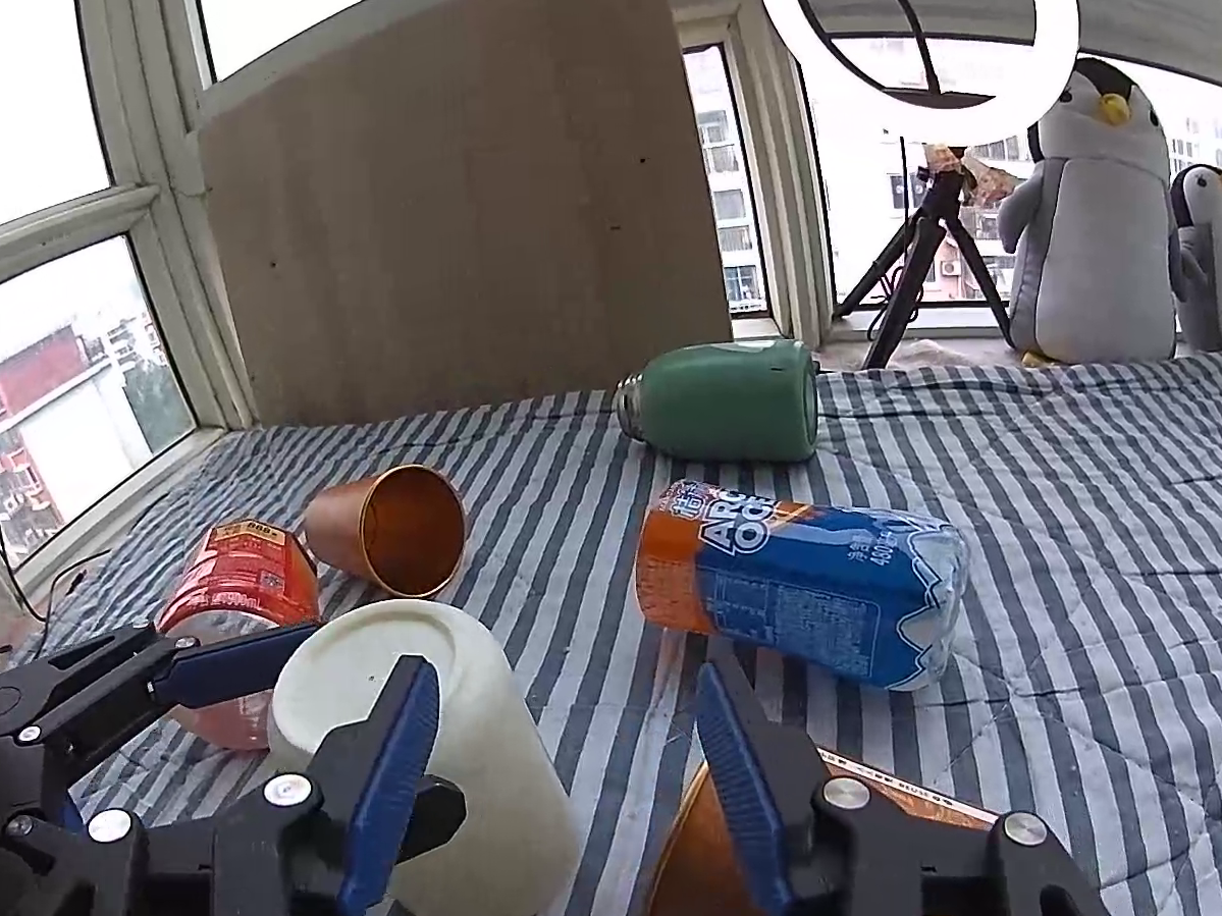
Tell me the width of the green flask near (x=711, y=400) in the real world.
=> 7 cm
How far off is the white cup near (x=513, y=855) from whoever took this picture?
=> 16 cm
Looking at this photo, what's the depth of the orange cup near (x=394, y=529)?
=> 36 cm
